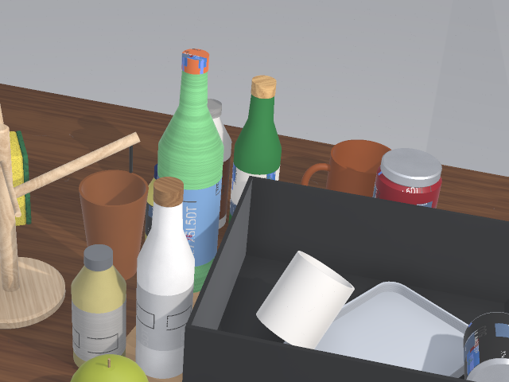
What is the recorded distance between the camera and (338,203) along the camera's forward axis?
1176 millimetres

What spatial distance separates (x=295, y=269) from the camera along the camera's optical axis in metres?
1.05

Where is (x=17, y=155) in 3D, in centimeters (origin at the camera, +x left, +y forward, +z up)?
(27.2, 110.1, 4.1)

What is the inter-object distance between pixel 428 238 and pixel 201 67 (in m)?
0.36

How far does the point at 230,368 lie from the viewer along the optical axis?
952 mm

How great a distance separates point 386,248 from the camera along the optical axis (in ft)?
3.92

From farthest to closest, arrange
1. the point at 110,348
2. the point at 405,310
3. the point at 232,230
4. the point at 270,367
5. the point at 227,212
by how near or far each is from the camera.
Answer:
the point at 227,212, the point at 405,310, the point at 232,230, the point at 110,348, the point at 270,367

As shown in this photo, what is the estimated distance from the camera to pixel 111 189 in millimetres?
1116

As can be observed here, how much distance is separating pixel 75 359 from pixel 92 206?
0.17 meters

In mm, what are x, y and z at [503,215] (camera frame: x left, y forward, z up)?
(-360, 1381, -35)

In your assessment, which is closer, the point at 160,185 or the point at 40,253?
the point at 160,185

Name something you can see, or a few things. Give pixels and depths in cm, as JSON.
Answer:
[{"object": "mug", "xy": [305, 302], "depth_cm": 103.9}]

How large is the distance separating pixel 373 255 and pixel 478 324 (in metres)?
0.20

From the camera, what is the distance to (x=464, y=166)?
289.5 centimetres

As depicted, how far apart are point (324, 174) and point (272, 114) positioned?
279mm

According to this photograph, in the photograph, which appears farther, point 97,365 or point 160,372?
point 160,372

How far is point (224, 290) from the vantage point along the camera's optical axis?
3.668 ft

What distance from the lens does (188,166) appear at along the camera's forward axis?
107.6 centimetres
